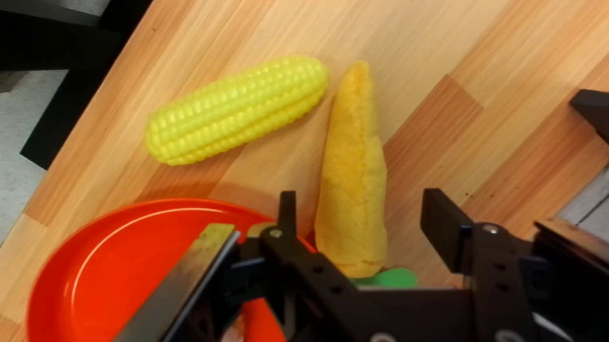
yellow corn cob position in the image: column 238, row 111
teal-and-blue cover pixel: can't see any teal-and-blue cover
